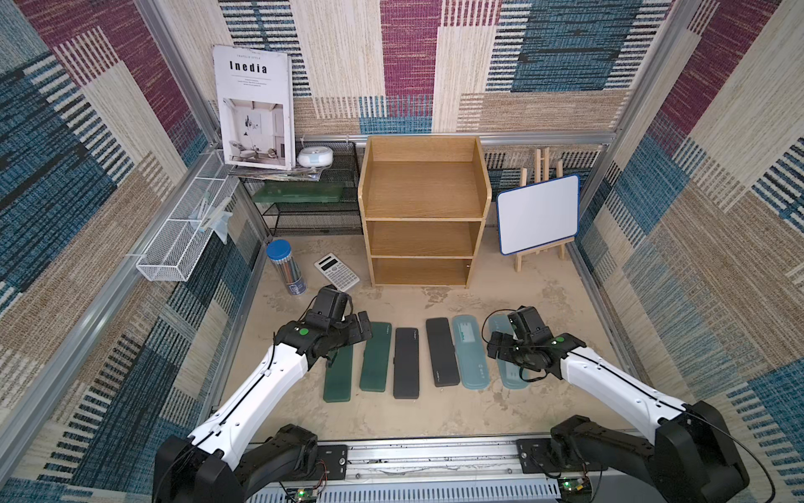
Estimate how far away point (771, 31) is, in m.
0.57
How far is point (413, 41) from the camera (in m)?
0.77
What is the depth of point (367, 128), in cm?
94.5
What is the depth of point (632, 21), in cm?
75.1
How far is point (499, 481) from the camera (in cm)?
73.8
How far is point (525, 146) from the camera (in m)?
1.01
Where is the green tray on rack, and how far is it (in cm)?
(269, 191), 100.9 cm
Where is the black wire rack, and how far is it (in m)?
(283, 219), 1.209 m
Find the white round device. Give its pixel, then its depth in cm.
(310, 156), 89.1 cm
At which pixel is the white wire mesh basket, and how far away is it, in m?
(173, 252), 0.720 m
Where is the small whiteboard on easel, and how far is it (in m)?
(530, 216), 1.005 m
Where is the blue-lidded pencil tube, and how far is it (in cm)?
(279, 250), 90.8 cm
